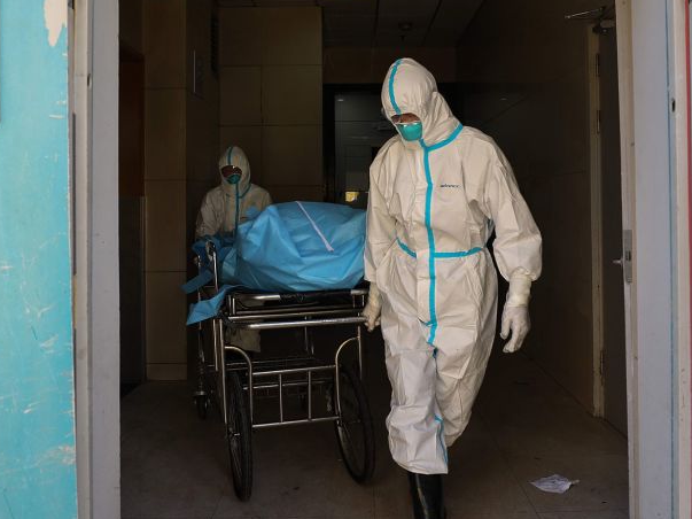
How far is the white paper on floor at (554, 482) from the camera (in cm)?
273.9
